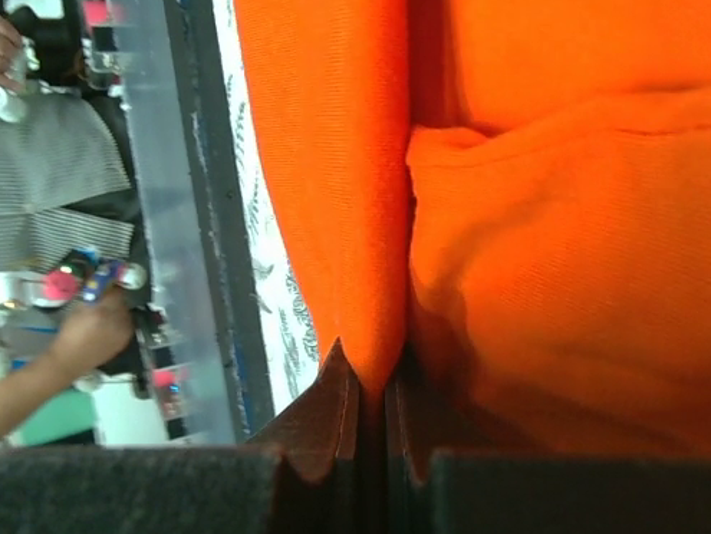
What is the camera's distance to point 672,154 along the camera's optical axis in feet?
0.217

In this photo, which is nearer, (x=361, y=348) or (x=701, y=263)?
(x=701, y=263)

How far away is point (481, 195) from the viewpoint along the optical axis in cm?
8.9

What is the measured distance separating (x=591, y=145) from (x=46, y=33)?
107.1cm

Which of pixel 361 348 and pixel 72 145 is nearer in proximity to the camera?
pixel 361 348

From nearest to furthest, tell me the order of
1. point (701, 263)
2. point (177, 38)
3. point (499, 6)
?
point (701, 263) → point (499, 6) → point (177, 38)

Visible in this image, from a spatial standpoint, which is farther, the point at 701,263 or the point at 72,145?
the point at 72,145

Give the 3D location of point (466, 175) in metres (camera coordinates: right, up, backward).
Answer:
(0.018, 0.015, -0.091)

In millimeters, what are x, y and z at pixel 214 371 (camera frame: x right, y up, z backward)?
(-113, -84, -460)

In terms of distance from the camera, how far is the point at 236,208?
301 millimetres

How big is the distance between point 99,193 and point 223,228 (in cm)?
72.5

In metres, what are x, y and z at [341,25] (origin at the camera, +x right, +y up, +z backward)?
(-0.003, 0.044, -0.103)

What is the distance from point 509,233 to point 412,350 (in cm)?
3.8

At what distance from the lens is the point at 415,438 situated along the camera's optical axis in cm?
8.1

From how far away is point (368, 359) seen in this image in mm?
109

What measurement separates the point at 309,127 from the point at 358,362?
50 millimetres

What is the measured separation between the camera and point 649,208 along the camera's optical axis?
0.070 m

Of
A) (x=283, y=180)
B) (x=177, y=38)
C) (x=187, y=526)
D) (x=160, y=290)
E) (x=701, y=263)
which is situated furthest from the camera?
(x=160, y=290)

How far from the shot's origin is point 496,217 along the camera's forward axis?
0.089 m

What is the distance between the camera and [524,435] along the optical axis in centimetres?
9.9

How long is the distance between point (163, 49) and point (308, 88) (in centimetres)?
34.4

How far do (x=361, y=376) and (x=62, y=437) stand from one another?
228.5 centimetres

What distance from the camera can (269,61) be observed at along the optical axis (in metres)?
0.130
